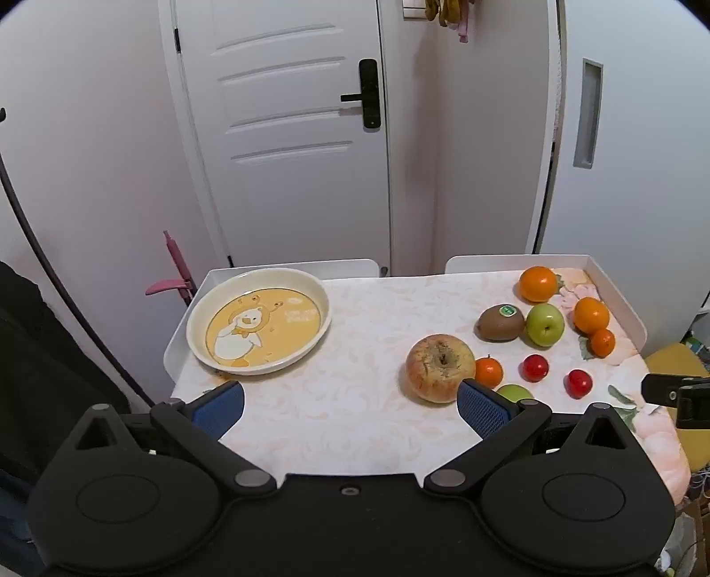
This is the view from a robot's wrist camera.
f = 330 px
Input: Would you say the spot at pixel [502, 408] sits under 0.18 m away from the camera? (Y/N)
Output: Y
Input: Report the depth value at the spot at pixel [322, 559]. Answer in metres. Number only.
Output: 0.041
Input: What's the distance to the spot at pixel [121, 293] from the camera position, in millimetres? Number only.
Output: 831
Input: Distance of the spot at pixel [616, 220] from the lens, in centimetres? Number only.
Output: 50.6
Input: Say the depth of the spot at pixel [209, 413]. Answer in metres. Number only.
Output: 0.111
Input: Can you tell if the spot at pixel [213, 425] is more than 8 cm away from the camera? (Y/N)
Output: Y
